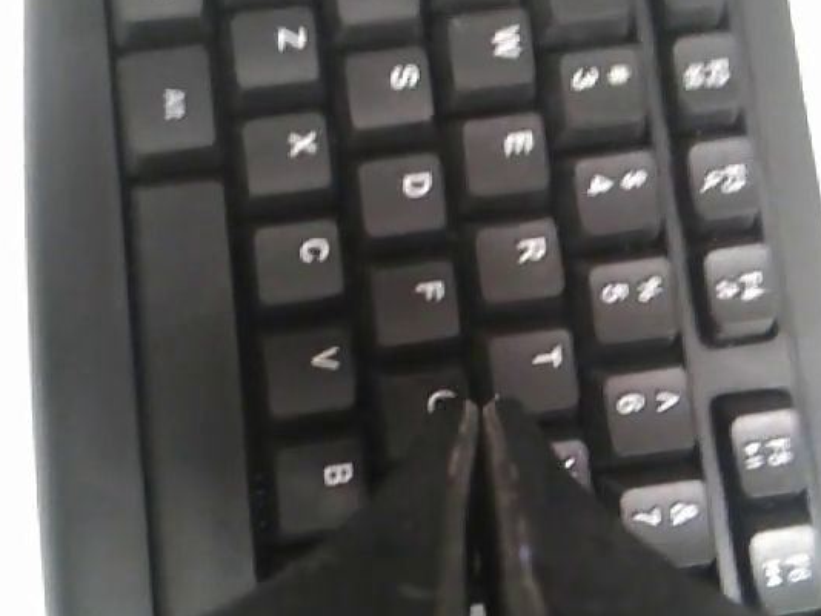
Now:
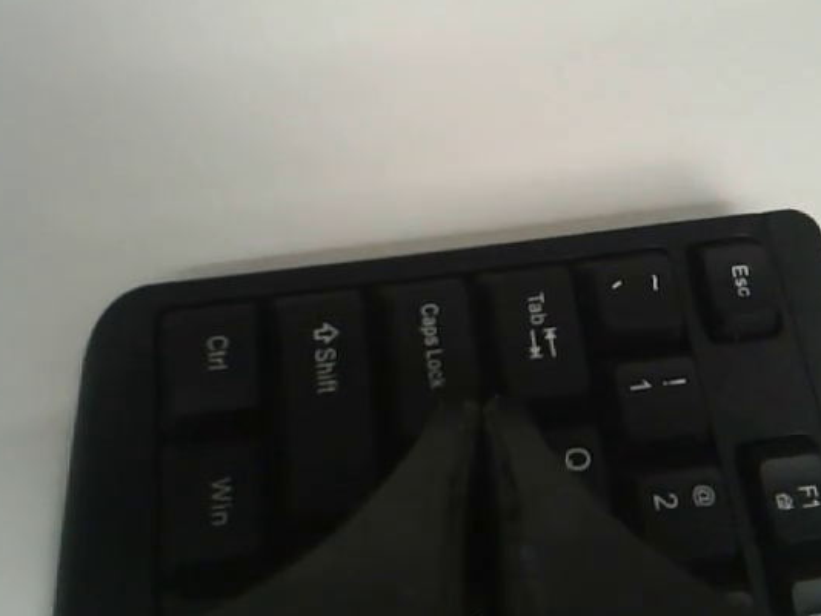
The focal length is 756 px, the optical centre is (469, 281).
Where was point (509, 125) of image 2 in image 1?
out of view
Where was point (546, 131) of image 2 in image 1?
out of view
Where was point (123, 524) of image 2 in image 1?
[76, 2]
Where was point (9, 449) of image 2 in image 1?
out of view
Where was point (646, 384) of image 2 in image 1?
out of view
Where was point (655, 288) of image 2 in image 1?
out of view
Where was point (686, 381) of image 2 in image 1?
out of view
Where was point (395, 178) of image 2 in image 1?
out of view
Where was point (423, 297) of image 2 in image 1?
out of view
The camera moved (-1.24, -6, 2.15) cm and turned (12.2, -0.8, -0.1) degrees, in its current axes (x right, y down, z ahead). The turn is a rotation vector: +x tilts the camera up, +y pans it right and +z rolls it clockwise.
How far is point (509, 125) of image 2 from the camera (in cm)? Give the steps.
In image 1: out of view, so can't triangulate
Depth ≈ 17.0 cm
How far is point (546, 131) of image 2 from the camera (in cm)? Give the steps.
In image 1: out of view, so can't triangulate
Depth ≈ 17.0 cm
